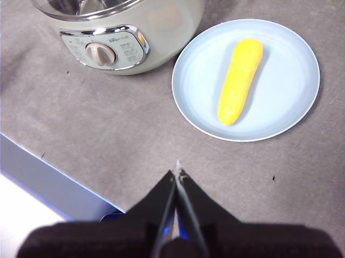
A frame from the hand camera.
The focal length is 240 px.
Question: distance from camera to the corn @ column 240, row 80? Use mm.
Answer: That's 330 mm.

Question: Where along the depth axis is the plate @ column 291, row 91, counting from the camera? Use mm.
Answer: Close to 344 mm.

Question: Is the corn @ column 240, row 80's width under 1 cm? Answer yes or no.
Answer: No.

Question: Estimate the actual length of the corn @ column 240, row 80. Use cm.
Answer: Roughly 13.1 cm.

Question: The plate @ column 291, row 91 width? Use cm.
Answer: Roughly 20.3 cm.

